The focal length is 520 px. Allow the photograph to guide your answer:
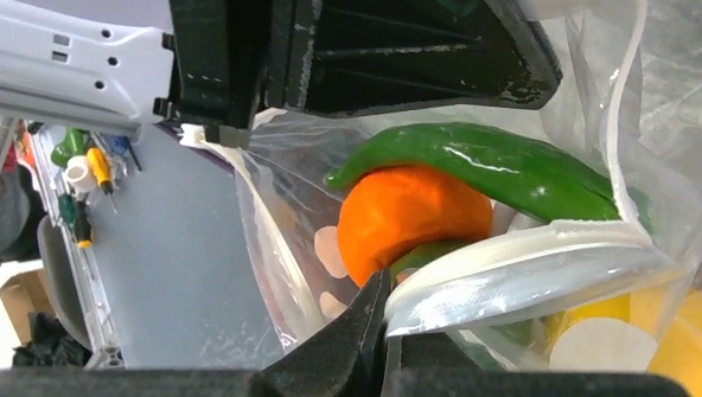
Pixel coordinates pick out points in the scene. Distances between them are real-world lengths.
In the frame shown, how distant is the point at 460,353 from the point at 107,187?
0.812 m

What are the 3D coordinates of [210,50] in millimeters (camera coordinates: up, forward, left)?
(30, 109, 28)

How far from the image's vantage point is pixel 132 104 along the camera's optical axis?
1.273 ft

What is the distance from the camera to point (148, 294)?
0.705 m

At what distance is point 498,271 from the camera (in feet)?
0.337

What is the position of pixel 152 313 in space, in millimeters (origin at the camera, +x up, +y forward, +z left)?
(-150, 694, 255)

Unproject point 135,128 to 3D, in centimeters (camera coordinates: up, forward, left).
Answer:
(9.6, 75.8, 29.6)

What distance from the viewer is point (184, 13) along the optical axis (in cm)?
10.1

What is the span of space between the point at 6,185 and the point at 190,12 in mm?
1814

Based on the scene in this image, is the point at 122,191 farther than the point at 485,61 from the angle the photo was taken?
Yes

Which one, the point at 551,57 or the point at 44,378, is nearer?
the point at 44,378

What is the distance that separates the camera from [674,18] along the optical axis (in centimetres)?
29.2

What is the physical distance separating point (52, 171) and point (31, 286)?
74.38 inches

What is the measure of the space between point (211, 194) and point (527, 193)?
51.4cm

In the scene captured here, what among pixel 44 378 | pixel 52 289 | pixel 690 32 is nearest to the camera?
pixel 44 378

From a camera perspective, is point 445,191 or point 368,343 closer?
point 368,343

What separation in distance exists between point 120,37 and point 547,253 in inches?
14.26

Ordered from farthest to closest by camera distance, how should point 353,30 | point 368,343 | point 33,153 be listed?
point 33,153, point 353,30, point 368,343

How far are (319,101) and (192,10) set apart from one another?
0.047 metres

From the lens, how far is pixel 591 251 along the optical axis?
0.101 metres

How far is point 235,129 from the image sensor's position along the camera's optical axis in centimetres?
12.4

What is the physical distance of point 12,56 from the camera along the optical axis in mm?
357

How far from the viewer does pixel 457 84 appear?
0.491 feet
